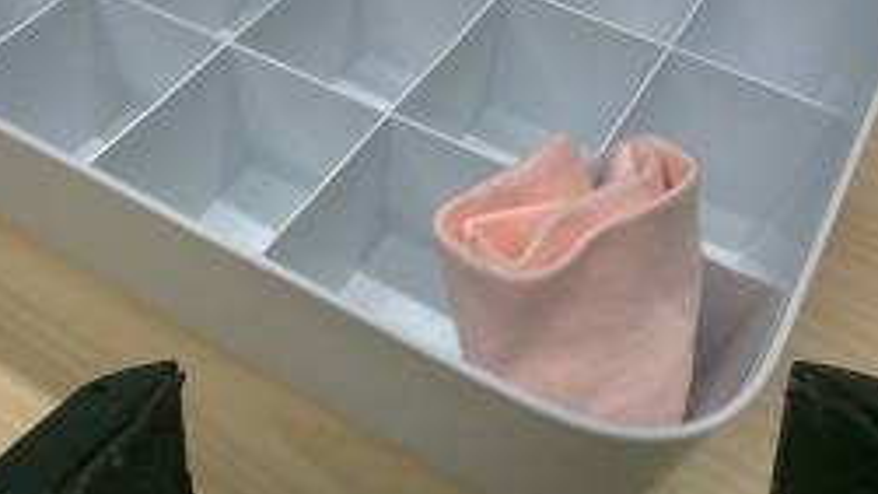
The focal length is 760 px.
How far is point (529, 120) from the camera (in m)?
0.307
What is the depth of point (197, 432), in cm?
23.6
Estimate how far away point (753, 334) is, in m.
0.192
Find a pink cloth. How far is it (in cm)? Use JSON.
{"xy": [585, 278], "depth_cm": 17.3}
